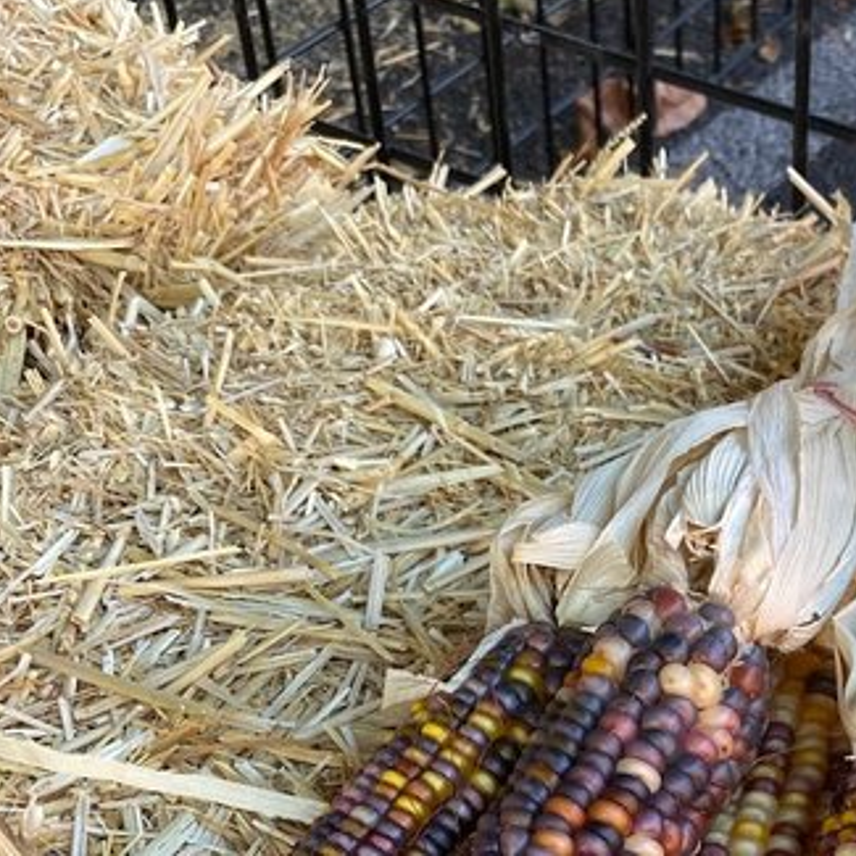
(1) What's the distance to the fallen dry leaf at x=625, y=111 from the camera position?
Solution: 145.8 cm
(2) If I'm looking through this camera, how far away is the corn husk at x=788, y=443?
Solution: 76.0 cm
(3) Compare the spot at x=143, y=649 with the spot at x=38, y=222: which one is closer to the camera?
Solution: the spot at x=143, y=649
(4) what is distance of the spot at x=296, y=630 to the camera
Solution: 76.4 cm
